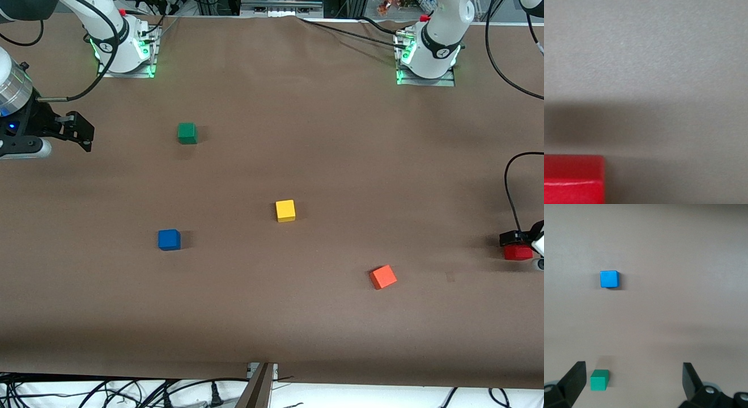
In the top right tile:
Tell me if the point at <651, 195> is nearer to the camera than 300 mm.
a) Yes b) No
a) Yes
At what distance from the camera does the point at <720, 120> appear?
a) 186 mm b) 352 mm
a) 186 mm
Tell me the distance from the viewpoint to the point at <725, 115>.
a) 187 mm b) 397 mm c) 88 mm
a) 187 mm
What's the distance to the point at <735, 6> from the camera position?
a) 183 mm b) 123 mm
a) 183 mm
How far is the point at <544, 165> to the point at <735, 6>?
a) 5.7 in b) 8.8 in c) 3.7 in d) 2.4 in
a) 5.7 in
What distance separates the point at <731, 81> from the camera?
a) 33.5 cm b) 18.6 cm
b) 18.6 cm
